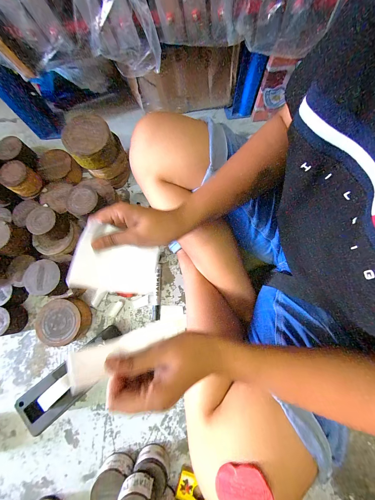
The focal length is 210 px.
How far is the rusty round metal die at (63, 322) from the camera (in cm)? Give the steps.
Endpoints: (34, 322), (91, 322)
Actual size ≈ 13.1 cm
Size in pixels = 91 - 34 = 57 px
Distance from the camera = focal length × actual size / size in pixels = 210 × 13.1 / 57 = 48.3 cm
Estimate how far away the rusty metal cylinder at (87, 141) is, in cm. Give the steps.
Endpoints: (72, 116), (109, 165)
Actual size ≈ 13.6 cm
Size in pixels = √((109 - 72)² + (165 - 116)²) = 61 px
Distance from the camera = focal length × actual size / size in pixels = 210 × 13.6 / 61 = 46.8 cm
